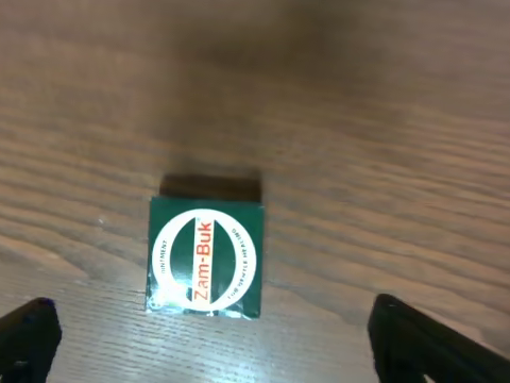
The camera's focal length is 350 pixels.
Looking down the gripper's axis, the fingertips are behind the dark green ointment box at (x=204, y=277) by 7.6 cm.
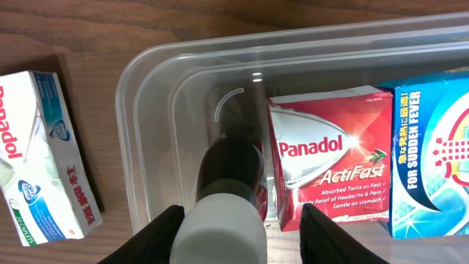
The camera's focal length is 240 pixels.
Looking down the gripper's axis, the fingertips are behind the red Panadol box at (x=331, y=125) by 5.3 cm.
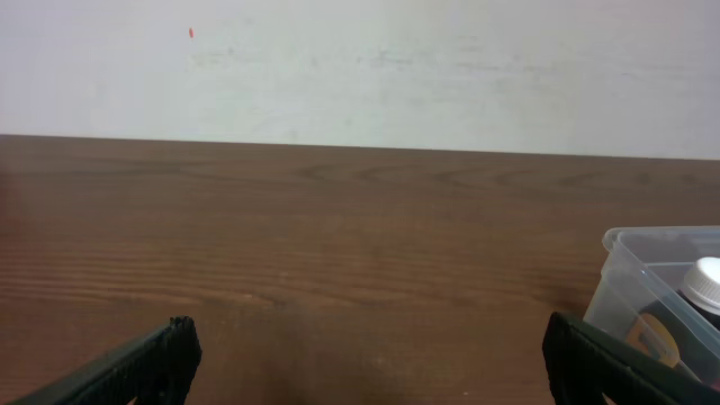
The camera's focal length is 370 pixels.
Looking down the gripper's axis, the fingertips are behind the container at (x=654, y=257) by 16.3 cm.
